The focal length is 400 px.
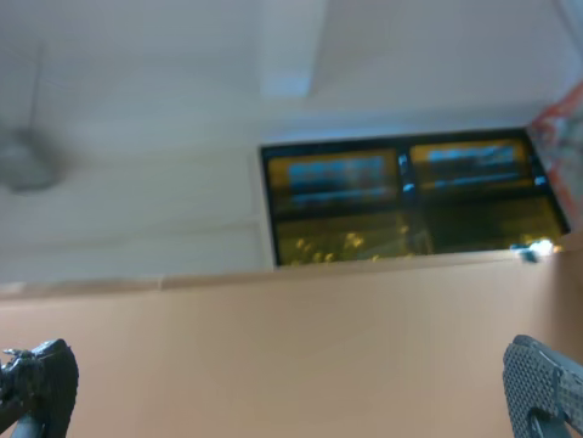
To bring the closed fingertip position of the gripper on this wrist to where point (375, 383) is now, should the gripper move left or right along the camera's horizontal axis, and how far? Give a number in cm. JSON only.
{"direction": "right", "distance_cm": 18.6}

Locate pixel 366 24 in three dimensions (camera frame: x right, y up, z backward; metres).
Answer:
(0.440, 1.140, -2.303)

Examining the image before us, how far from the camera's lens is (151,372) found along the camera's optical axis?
0.803 meters

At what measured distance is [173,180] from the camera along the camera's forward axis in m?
2.891

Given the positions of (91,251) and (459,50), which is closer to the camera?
(459,50)

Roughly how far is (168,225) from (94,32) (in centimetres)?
125.5

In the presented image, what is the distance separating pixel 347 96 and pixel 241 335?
2203 mm

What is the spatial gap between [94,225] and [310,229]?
150.3 centimetres

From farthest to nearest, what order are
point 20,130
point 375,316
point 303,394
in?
point 20,130, point 375,316, point 303,394

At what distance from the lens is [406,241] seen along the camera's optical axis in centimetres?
281.4

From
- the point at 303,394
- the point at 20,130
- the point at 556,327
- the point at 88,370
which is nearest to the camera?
the point at 88,370

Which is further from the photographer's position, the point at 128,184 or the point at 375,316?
the point at 128,184

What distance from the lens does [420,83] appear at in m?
2.666

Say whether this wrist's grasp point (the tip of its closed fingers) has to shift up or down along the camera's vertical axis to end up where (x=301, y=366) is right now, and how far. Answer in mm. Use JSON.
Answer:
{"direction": "down", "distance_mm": 286}

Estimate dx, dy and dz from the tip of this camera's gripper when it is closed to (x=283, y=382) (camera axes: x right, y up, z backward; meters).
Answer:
(-0.018, -0.313, -0.740)

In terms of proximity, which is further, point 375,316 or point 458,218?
point 458,218

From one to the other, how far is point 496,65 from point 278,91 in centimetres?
146.9

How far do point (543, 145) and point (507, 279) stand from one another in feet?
8.348

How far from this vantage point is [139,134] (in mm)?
2814

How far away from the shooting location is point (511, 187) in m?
2.991

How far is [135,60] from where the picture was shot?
238.7 centimetres

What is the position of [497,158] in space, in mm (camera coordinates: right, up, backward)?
(1625, 474, -3062)

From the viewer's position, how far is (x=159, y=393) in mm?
790

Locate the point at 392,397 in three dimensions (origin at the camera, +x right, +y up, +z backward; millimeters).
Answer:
(223, -391, -857)

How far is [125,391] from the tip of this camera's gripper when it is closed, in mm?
821

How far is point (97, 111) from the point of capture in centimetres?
264.6

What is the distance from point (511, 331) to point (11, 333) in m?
1.125
